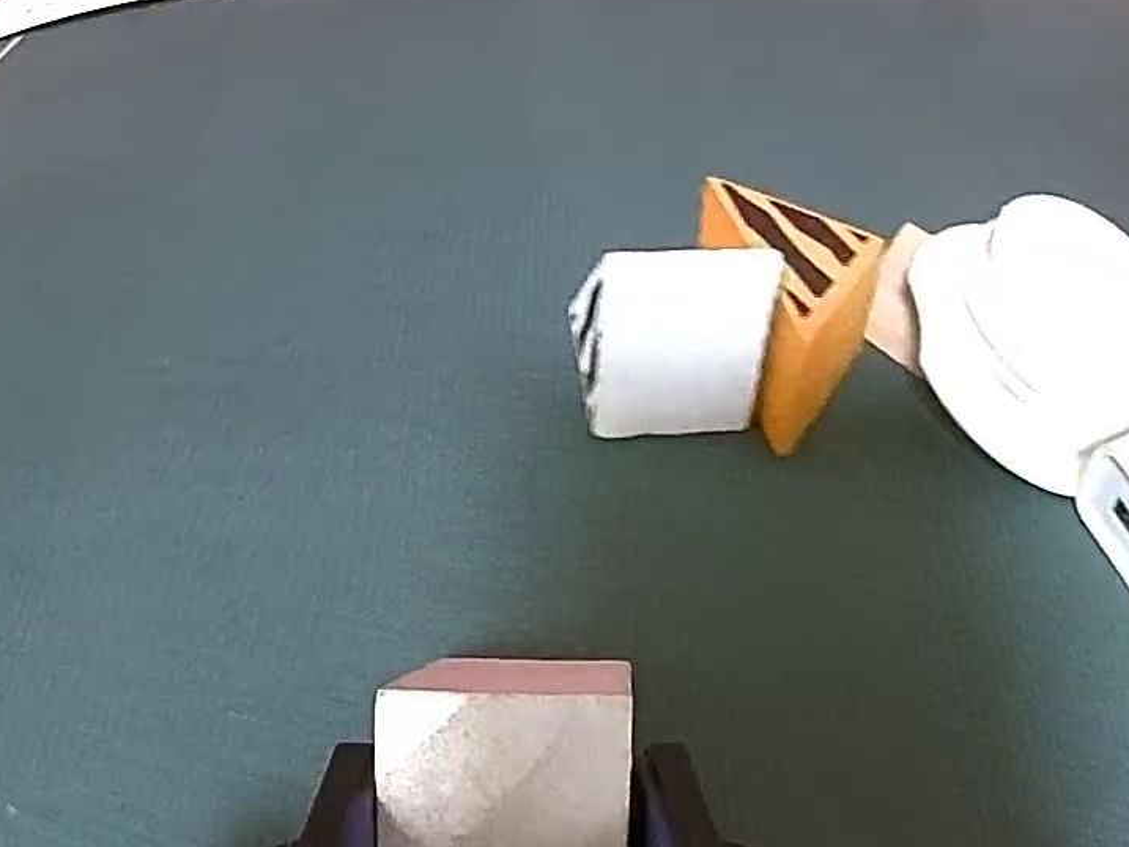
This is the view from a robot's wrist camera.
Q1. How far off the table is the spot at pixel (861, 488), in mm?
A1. 0 millimetres

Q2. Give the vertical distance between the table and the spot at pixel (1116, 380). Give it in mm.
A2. 25 millimetres

